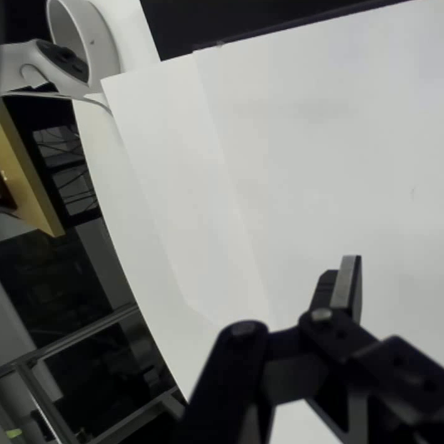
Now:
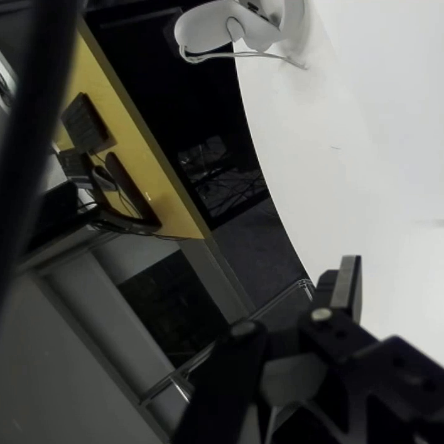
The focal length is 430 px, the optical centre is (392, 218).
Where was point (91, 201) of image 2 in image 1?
out of view
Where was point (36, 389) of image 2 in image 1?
out of view
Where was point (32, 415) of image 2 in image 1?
out of view
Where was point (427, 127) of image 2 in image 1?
[186, 235]
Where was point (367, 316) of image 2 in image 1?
[186, 363]
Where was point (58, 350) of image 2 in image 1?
out of view
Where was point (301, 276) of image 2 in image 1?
hidden
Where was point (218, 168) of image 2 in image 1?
hidden
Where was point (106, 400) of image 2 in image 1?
out of view
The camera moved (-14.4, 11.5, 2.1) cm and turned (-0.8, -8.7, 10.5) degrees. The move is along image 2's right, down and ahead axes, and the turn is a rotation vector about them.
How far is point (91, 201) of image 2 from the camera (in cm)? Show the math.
Match in image 1: out of view, so can't triangulate
Estimated depth ≈ 187.4 cm
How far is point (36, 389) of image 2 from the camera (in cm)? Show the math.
Match in image 1: out of view, so can't triangulate
Estimated depth ≈ 333.2 cm
